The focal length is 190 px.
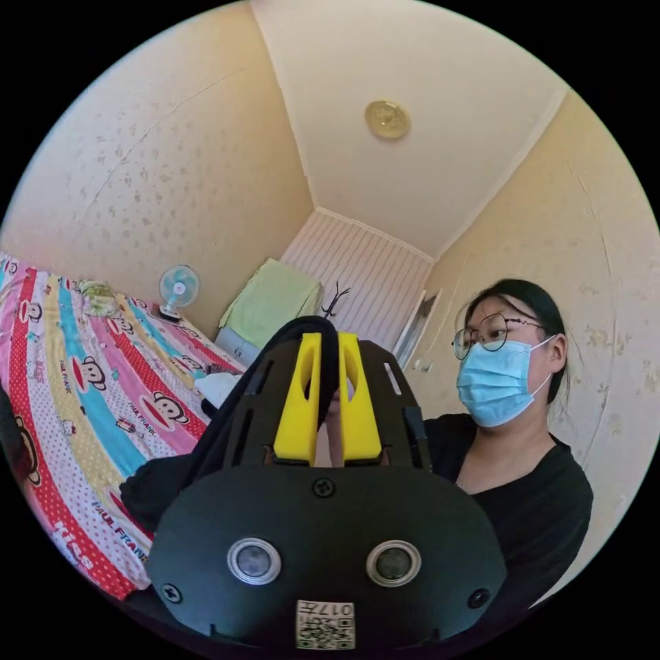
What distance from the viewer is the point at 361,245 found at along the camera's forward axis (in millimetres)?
2342

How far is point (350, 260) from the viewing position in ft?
7.668

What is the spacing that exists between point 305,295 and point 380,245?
3.887ft

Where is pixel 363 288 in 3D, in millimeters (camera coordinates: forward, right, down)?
(2304, 360, -608)

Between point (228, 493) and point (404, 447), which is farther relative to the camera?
point (404, 447)

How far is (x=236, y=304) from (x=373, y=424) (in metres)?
2.390

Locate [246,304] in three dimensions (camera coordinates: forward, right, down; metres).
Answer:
(2.118, -1.018, -0.399)

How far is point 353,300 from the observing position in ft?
7.561

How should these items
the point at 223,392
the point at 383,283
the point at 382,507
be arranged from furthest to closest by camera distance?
the point at 383,283
the point at 223,392
the point at 382,507

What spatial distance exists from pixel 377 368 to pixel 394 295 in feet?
7.733

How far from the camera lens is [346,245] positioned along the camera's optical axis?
7.732ft

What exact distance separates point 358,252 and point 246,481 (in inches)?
101.67

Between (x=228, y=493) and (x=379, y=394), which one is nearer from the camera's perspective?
(x=228, y=493)

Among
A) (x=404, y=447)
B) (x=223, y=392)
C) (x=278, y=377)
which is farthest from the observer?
(x=223, y=392)

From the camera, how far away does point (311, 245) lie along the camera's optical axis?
239.3 centimetres

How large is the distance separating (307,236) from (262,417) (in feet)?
9.025

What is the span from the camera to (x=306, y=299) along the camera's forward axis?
2.145 metres

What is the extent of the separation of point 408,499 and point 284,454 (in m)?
0.043

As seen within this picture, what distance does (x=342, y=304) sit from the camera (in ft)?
7.577

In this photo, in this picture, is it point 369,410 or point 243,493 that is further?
point 369,410

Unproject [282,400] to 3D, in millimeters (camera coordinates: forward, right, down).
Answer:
(78, -22, 26)

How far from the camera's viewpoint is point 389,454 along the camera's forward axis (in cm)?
6.1

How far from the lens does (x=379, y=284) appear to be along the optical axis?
2294 millimetres
